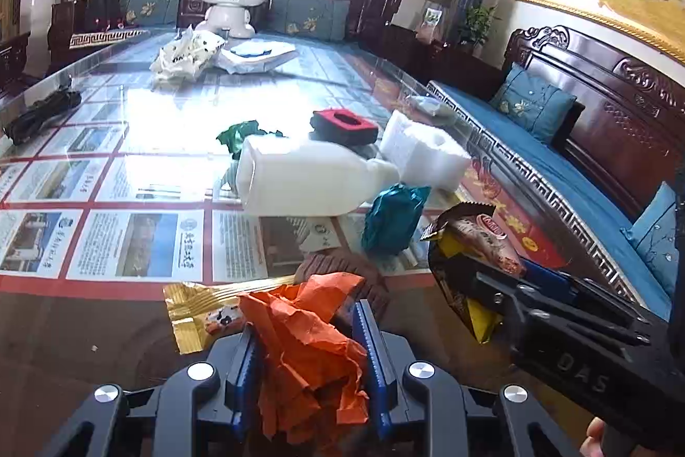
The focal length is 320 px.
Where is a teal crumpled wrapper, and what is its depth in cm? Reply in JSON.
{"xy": [392, 218], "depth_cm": 22.9}
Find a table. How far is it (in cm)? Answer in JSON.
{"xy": [49, 353], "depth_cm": 12.6}
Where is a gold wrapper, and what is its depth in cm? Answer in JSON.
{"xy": [200, 312], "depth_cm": 14.3}
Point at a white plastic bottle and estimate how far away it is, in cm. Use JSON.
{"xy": [309, 184], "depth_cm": 23.7}
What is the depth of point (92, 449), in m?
0.04
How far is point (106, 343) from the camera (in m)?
0.14
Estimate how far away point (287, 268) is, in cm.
22.0
